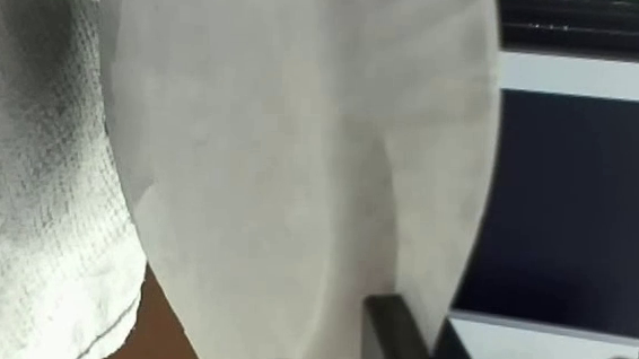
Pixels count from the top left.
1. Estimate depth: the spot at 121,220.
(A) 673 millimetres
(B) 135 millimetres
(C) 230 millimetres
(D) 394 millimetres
D
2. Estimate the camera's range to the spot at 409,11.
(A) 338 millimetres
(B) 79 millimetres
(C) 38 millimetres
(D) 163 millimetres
D
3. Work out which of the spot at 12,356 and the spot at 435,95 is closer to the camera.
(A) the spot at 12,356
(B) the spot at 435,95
B
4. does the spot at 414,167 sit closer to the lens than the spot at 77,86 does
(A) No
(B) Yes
B
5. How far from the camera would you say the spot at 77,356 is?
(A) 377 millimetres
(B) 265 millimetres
A
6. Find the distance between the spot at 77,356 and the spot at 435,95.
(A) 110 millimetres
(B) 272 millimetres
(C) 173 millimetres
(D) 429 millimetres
B
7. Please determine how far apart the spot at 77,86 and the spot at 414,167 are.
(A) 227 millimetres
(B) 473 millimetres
A
